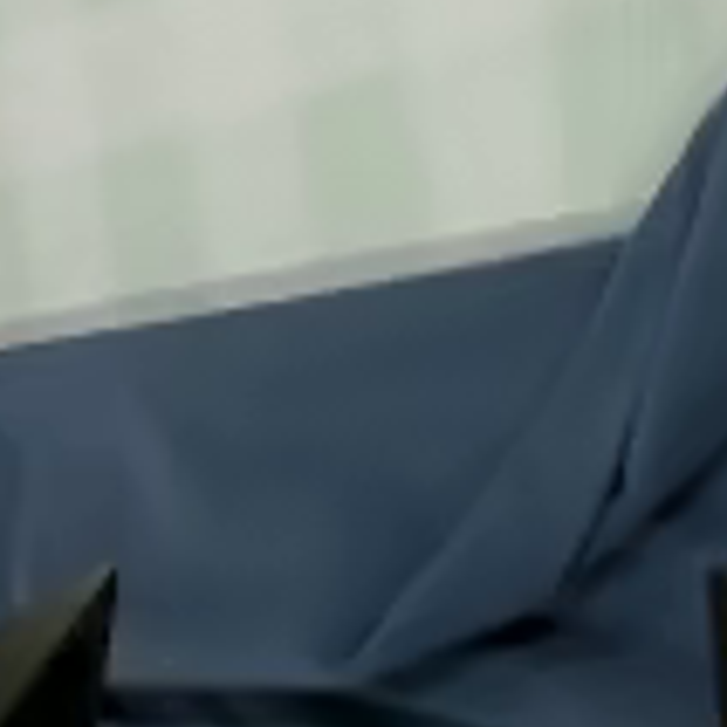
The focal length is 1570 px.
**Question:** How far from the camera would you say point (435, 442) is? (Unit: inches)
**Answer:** 14.5

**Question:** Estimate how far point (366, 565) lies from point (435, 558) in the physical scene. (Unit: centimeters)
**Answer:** 2.4

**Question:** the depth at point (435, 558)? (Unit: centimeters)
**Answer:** 36.3

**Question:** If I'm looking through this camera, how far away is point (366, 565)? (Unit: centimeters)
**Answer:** 38.1

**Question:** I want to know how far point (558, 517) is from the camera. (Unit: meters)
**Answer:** 0.336

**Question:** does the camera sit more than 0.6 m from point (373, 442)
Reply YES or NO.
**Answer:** NO

